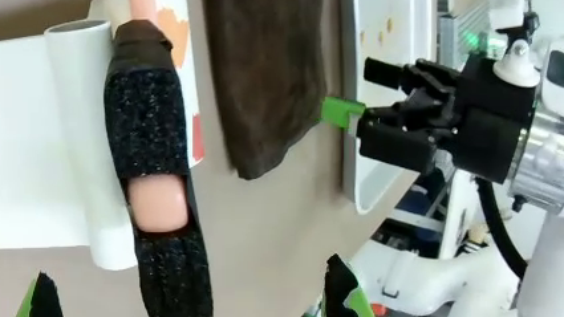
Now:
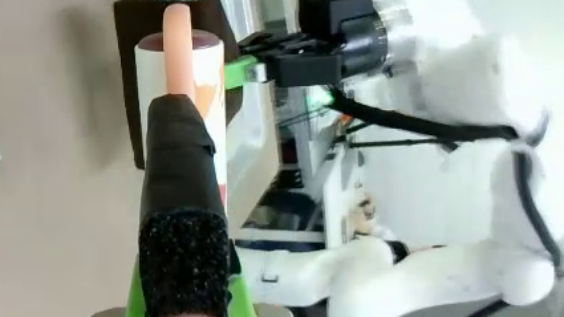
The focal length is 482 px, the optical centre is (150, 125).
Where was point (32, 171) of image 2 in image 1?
hidden
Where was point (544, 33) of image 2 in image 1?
out of view
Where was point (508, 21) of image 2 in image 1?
out of view
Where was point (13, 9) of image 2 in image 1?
out of view
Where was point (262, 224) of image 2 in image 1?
hidden
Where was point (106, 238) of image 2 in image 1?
[250, 241]
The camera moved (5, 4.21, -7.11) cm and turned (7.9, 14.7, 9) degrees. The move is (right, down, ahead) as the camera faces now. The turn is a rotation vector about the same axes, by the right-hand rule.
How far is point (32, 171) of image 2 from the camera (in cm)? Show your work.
Same point in image 1: hidden, so can't triangulate
Estimated depth ≈ 42.1 cm
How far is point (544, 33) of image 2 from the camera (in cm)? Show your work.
Same point in image 1: out of view, so can't triangulate
Estimated depth ≈ 256.1 cm
